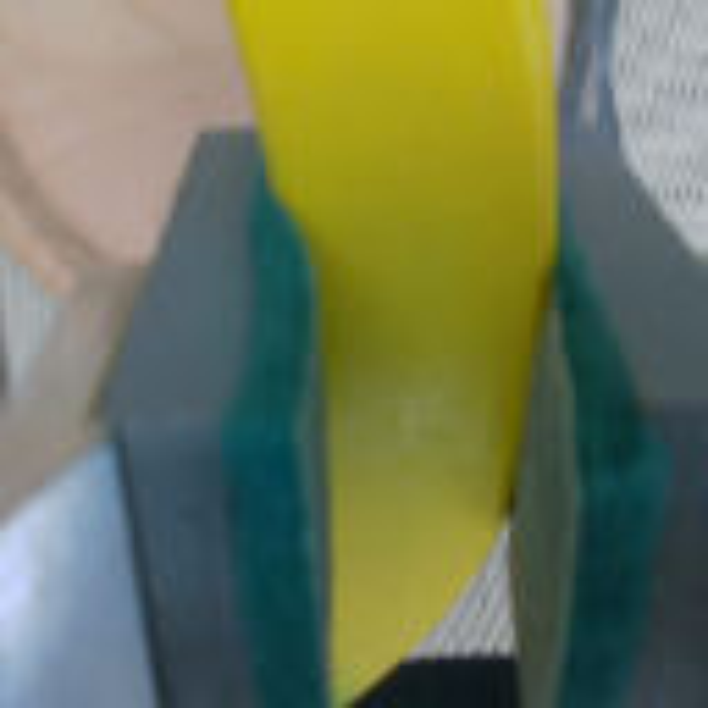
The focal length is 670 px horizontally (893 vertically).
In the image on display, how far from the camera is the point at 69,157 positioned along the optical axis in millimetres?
145

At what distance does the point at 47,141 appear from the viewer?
14.3cm

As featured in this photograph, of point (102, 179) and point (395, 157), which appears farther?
point (102, 179)

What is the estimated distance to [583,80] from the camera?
5.80 inches

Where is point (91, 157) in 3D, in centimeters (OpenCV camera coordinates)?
(-5.6, -3.2, 14.5)

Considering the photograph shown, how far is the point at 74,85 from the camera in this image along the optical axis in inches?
5.48

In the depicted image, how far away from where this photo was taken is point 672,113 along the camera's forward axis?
0.491 ft

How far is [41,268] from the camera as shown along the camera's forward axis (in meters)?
0.15

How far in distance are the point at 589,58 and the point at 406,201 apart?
0.320 ft

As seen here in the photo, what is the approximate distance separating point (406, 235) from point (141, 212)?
0.10 meters

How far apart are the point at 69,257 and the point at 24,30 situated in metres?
0.04

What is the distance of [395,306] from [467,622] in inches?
6.15

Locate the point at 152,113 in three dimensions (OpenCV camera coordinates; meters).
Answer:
(-0.042, -0.038, 0.141)

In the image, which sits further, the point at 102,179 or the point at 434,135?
the point at 102,179

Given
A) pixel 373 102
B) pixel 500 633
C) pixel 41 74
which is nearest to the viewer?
pixel 373 102

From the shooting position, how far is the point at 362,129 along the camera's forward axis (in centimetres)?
6.5

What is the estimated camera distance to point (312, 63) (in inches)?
2.48
